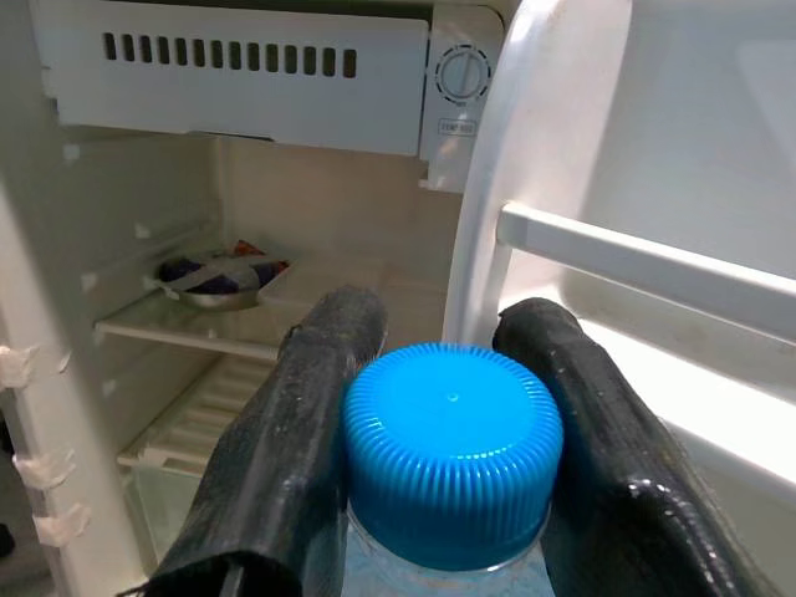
will need to grip the blue cap seen at (450, 452), how wide is it
(Unit: centimeters)
=> 2.7 cm.
